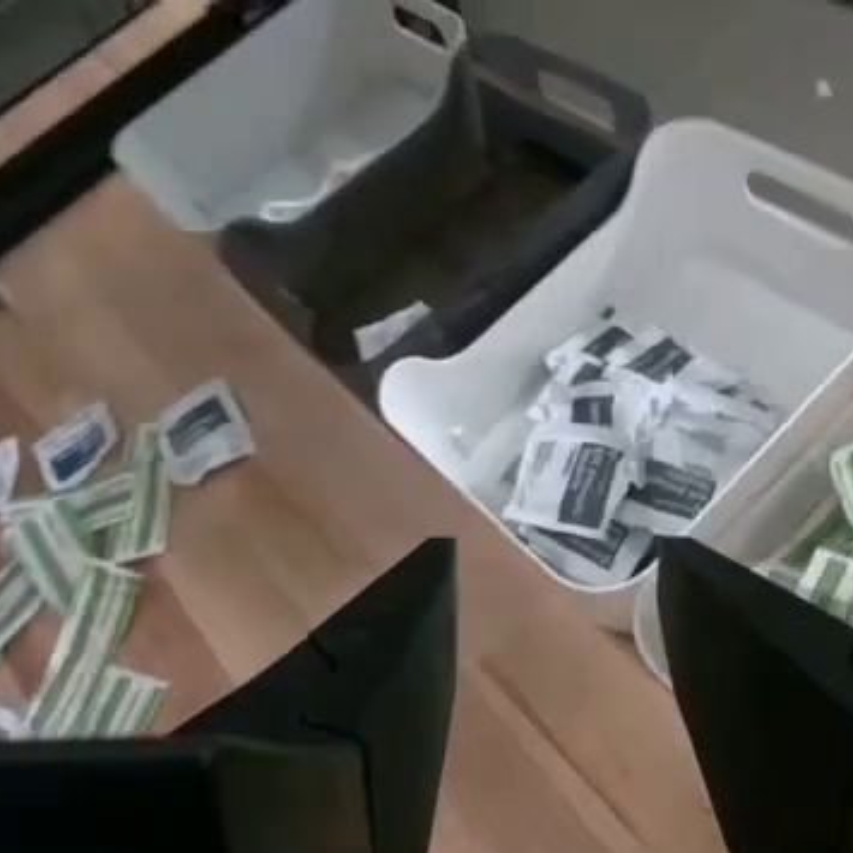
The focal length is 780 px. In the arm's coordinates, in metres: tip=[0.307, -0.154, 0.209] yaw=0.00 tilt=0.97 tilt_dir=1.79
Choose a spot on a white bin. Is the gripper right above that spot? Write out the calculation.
White bin: pixel (777, 291)
Going straight down, the gripper lands at: (702, 790)
Offset right in the image ≈ 0.067 m
Offset up in the image ≈ 0.217 m
Image right, in the arm's axes = (cos(yaw), sin(yaw)) = (cos(0.00), sin(0.00)) = (1.000, 0.000)
Image up, in the arm's axes = (-sin(yaw), cos(yaw)) = (0.000, 1.000)
Move = offset right * image right + offset up * image up = 0.067 * (1.000, 0.000) + 0.217 * (0.000, 1.000) = (0.067, 0.217) m
New position = tip + move = (0.307, -0.154) + (0.067, 0.217) = (0.374, 0.063) m
Length of the move = sqrt(0.067^2 + 0.217^2) = 0.227 m
Lined up (within 0.02 m)? 0.227 >= 0.02, so no
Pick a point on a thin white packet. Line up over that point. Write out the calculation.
Thin white packet: pixel (205, 433)
Going straight down, the gripper lands at: (702, 790)
Offset right in the image ≈ -0.240 m
Offset up in the image ≈ 0.188 m
Image right, in the arm's axes = (cos(yaw), sin(yaw)) = (cos(0.00), sin(0.00)) = (1.000, 0.000)
Image up, in the arm's axes = (-sin(yaw), cos(yaw)) = (0.000, 1.000)
Move = offset right * image right + offset up * image up = -0.240 * (1.000, 0.000) + 0.188 * (0.000, 1.000) = (-0.240, 0.188) m
New position = tip + move = (0.307, -0.154) + (-0.240, 0.188) = (0.067, 0.034) m
Length of the move = sqrt((-0.240)^2 + 0.188^2) = 0.305 m
Lined up already (within 0.02 m)? 0.305 >= 0.02, so no
